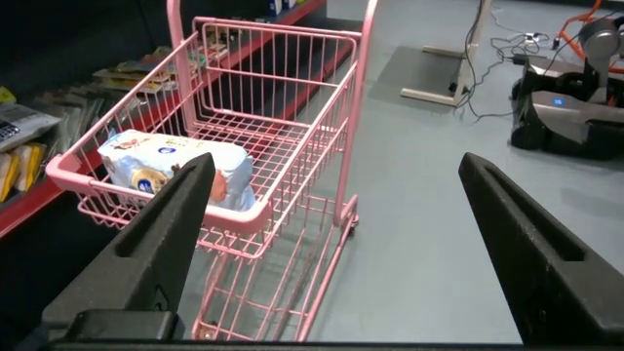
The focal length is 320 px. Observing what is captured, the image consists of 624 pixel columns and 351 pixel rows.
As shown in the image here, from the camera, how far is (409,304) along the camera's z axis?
1.022m

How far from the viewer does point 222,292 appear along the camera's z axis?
1.054 metres

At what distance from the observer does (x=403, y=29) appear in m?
2.516

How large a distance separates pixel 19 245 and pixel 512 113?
2.125m

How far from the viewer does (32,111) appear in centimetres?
77.0

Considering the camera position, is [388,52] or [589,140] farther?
[388,52]

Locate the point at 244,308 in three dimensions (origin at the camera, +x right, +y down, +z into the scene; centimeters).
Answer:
(-19.0, 41.5, 103.7)

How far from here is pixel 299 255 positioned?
1.173 meters

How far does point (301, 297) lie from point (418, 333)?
37.3cm

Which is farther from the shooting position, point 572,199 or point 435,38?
point 435,38

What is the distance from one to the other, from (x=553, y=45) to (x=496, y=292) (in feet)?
7.308

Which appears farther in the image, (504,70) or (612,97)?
(504,70)

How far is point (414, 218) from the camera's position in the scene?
125.6 cm

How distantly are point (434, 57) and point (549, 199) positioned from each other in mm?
1284

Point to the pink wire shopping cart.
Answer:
(273, 27)

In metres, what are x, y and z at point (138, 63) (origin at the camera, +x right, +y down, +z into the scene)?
(-0.549, -0.385, 1.082)

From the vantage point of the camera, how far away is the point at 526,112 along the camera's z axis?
141.7 cm

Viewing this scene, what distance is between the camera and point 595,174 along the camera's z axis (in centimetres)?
139.0
